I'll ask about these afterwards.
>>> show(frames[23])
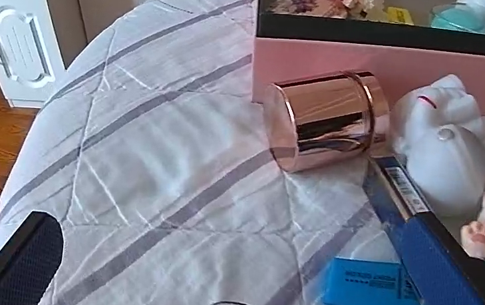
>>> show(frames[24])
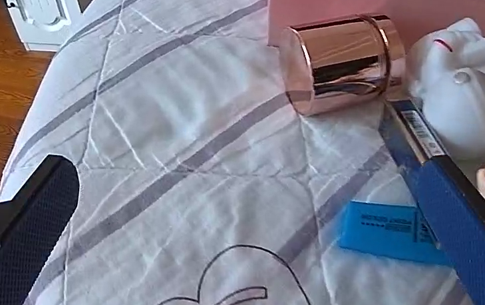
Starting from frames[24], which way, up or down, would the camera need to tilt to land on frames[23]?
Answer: Up.
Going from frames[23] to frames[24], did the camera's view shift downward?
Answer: Yes.
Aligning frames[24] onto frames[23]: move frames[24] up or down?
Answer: Down.
